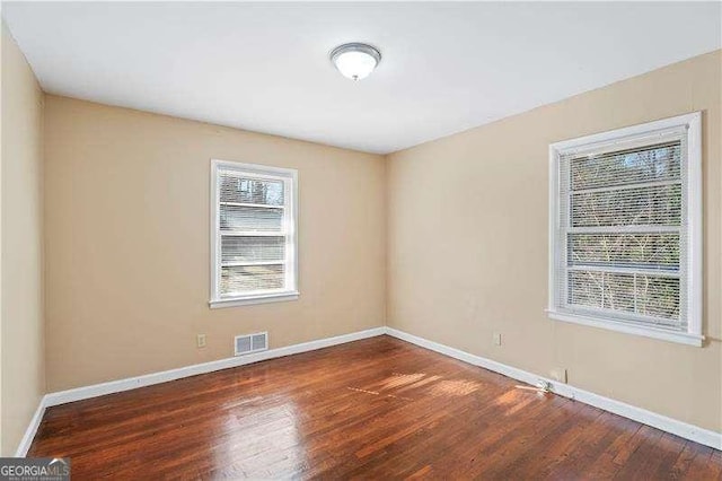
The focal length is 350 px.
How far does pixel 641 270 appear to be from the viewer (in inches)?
104

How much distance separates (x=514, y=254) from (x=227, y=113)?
10.2ft

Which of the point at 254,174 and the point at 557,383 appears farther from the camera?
the point at 254,174

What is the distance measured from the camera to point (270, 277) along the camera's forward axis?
4.13m

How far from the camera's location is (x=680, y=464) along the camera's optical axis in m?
2.12

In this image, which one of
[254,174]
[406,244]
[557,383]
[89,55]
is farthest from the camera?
[406,244]

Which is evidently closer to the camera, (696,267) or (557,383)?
(696,267)

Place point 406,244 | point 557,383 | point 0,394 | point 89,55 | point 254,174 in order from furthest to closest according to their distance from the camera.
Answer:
point 406,244, point 254,174, point 557,383, point 89,55, point 0,394

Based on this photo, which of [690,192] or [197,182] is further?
[197,182]

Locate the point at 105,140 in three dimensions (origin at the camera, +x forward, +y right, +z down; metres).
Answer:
(3.10, -2.25, -0.88)

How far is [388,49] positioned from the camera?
226 cm

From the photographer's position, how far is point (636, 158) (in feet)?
8.80

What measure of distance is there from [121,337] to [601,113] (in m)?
4.51

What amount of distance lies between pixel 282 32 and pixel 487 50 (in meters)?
1.30

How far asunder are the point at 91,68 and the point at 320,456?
3.06m

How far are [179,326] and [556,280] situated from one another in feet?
11.7

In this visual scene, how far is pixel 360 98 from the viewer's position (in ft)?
10.0

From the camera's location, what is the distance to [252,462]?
6.99ft

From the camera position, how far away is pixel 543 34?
2109mm

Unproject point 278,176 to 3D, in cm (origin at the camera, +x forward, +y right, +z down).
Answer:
(412, -97, -75)

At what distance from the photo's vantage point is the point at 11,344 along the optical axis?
6.58 feet

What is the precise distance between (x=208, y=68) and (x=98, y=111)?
1.34 metres

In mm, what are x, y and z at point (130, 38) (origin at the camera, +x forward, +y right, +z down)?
(2131, -1397, -1219)
